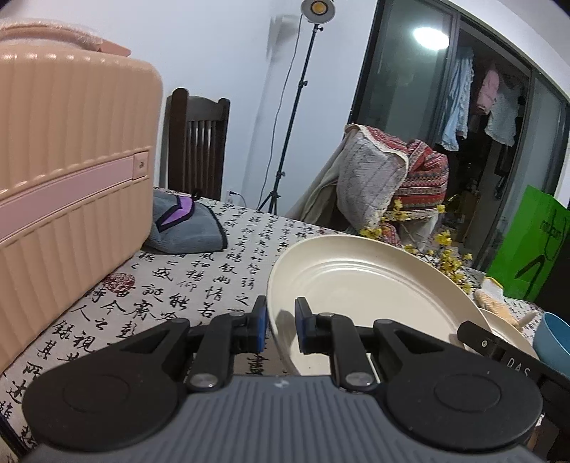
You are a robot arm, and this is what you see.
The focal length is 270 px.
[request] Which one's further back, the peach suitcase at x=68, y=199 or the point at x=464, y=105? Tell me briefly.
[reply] The point at x=464, y=105, by depth.
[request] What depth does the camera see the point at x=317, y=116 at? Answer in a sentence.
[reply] The point at x=317, y=116 sits about 159.9 cm away.
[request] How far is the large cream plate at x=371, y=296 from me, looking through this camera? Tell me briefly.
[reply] 21.4 cm, roughly.
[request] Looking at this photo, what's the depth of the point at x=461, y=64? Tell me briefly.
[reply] About 181.3 cm from the camera.
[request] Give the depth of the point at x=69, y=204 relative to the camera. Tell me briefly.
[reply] Somewhere near 17.0 cm.
